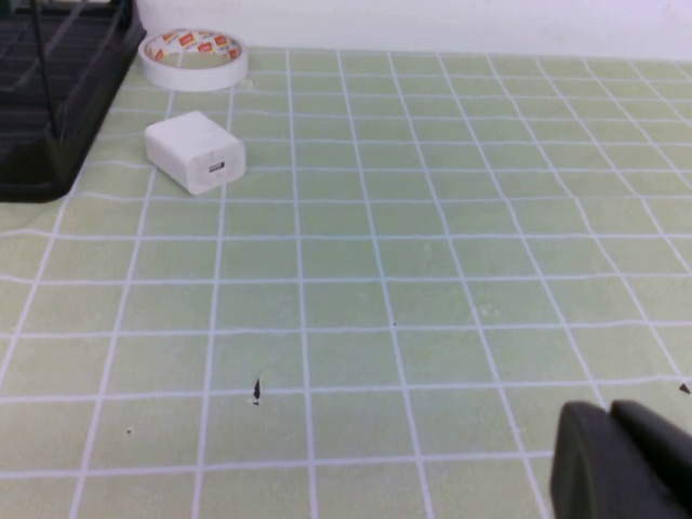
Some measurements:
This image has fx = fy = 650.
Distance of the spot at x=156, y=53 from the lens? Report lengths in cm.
Roughly 58.6 cm.
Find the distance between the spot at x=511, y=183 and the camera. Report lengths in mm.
482 mm.
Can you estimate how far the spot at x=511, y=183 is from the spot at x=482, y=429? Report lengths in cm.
They're about 22.5 cm apart.
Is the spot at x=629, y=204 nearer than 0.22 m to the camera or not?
No.
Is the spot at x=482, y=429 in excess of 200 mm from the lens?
Yes.
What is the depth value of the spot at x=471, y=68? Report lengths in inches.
The spot at x=471, y=68 sits about 24.9 in away.
